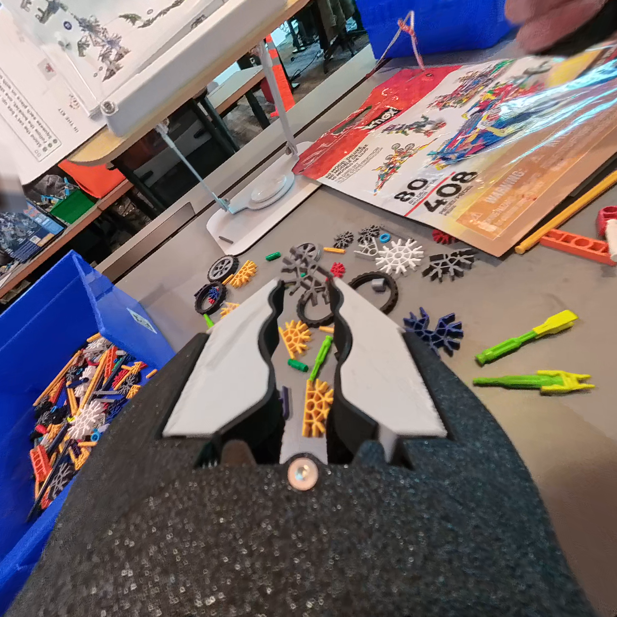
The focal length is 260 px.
Q: What's the distance from my viewpoint to pixel (594,51), in centimetres? Just the number.
A: 22.9
Q: Along the viewing direction, how far away is pixel (603,597), in centimetres? Just the number.
A: 9.3
Q: what depth is pixel (119,158) at
Answer in centimetres. Just the number.
A: 115.7
